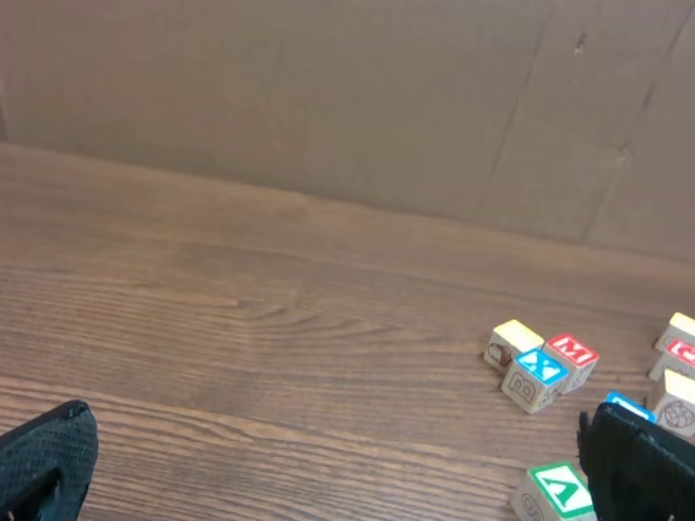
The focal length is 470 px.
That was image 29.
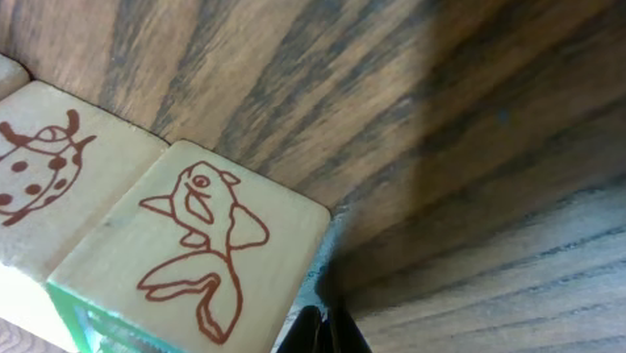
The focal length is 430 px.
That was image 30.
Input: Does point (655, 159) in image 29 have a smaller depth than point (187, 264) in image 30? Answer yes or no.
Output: No.
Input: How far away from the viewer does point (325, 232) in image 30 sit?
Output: Approx. 71 millimetres.
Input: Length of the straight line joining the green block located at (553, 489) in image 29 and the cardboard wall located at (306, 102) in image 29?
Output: Approx. 478 millimetres.
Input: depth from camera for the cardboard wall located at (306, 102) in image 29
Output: Approx. 573 millimetres.
